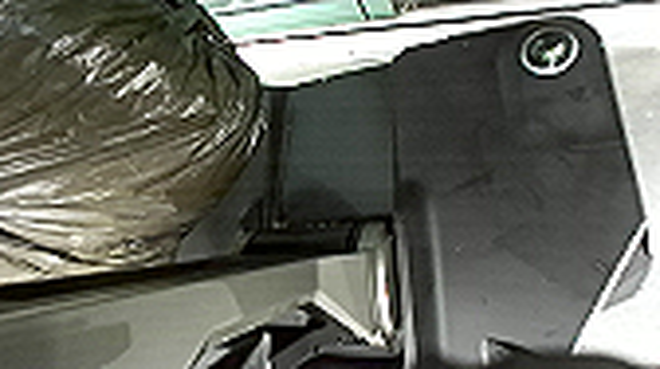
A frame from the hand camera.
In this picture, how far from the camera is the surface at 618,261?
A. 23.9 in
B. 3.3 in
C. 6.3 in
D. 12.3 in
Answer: D.
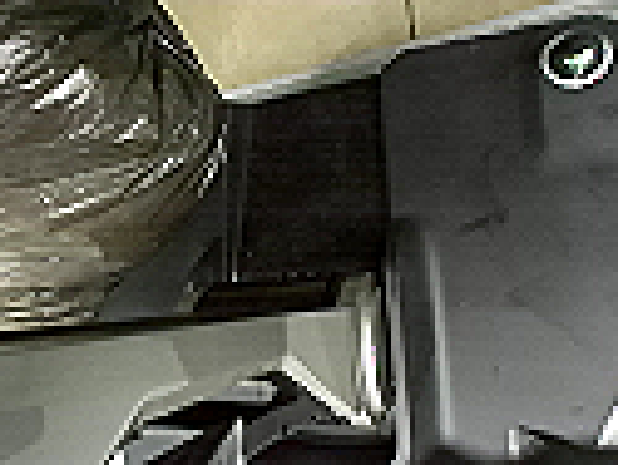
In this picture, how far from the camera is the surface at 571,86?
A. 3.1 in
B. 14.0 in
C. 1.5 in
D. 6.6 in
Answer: B.
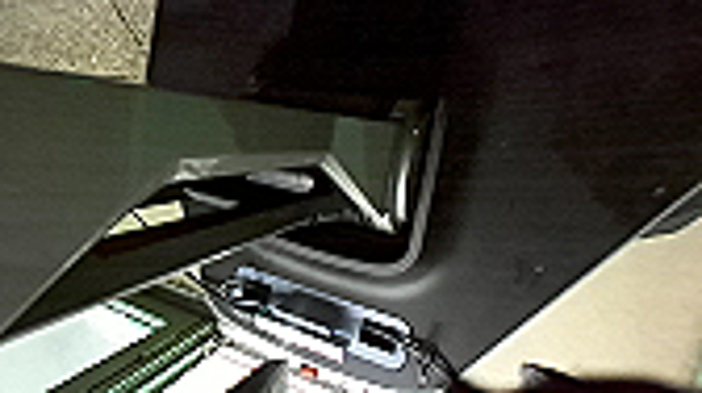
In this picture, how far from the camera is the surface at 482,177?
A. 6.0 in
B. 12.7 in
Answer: B.
